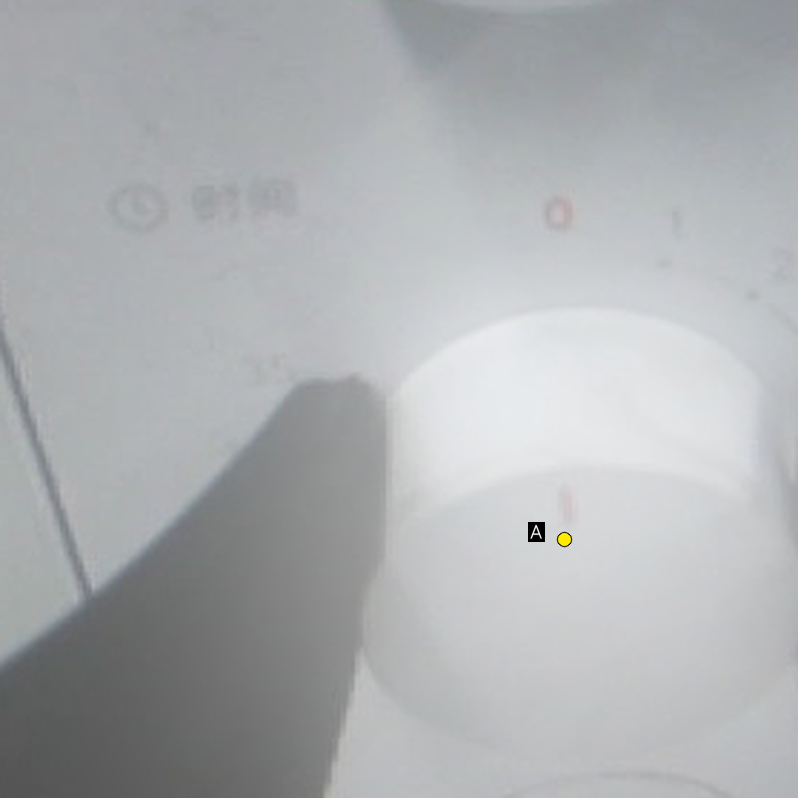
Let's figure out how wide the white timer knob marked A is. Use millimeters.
27
